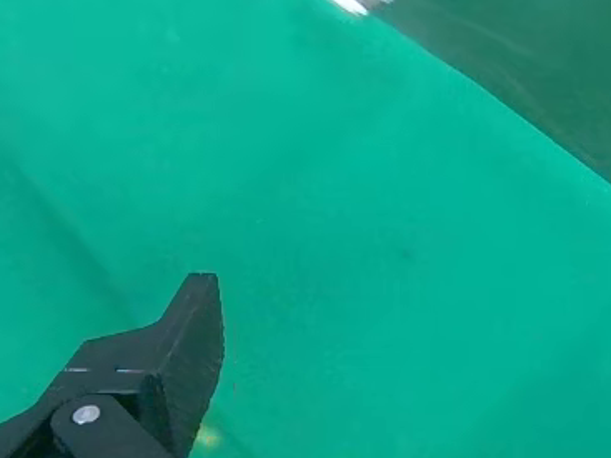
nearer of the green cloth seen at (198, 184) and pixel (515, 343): pixel (515, 343)
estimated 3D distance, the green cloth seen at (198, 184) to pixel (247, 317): 133mm
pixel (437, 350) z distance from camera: 503mm
